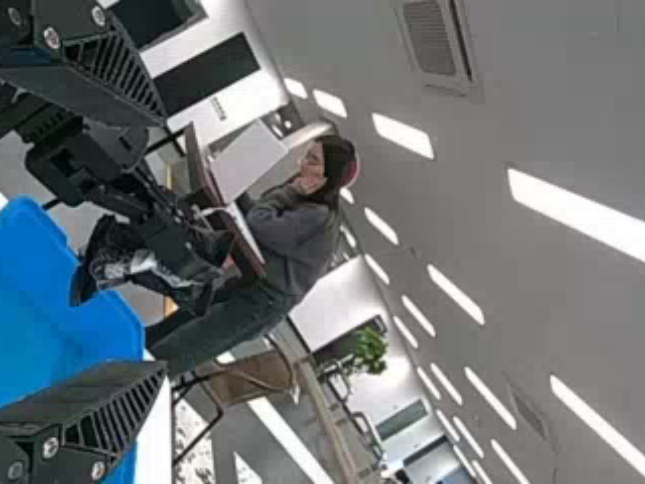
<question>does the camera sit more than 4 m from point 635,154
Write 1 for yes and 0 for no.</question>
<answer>0</answer>
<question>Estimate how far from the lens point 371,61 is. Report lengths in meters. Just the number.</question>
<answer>4.28</answer>
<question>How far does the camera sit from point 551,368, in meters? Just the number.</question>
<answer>4.04</answer>
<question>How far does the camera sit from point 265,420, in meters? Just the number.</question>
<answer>4.27</answer>
